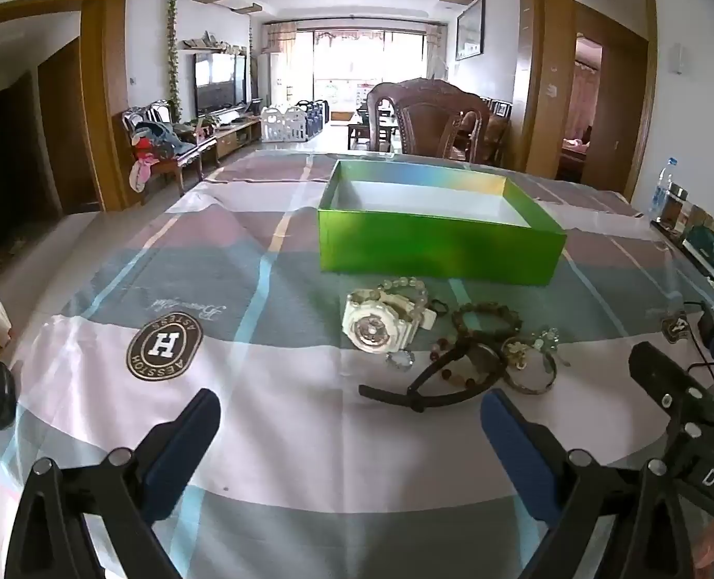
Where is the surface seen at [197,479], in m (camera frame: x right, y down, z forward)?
(-0.101, 0.120, 0.157)

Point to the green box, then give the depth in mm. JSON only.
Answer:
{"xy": [440, 245], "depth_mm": 317}

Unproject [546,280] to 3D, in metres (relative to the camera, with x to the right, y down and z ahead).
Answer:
(0.227, -0.012, 0.336)

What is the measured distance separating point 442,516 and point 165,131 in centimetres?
334.6

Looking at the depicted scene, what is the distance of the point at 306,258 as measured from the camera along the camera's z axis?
36.4 centimetres

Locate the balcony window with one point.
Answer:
(367, 57)

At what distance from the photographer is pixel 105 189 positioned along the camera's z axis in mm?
2371

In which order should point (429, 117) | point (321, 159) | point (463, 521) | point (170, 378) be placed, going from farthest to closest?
1. point (429, 117)
2. point (321, 159)
3. point (170, 378)
4. point (463, 521)

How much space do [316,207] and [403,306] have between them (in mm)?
277

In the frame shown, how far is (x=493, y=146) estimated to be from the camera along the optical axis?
2.381 meters

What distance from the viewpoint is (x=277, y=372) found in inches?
9.24

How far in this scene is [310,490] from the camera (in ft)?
0.533

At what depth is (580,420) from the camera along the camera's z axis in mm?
198

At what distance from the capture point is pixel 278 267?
13.71 inches

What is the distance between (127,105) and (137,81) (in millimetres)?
380

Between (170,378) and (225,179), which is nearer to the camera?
(170,378)

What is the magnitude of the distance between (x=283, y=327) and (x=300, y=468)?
0.130m

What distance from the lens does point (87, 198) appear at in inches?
99.02

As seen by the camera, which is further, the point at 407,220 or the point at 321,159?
the point at 321,159
